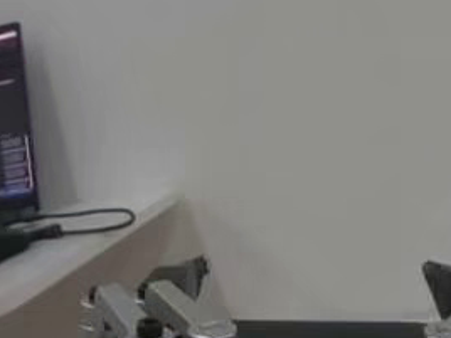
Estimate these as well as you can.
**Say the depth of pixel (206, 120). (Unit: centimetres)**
around 73.0 centimetres

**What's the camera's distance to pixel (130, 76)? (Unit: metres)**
around 0.756 metres

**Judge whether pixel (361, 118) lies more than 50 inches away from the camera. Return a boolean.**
false

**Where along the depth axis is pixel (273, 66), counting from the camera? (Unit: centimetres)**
around 69.0 centimetres

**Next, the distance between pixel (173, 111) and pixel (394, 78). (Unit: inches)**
around 11.4 inches

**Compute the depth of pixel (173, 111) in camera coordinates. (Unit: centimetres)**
around 74.3 centimetres

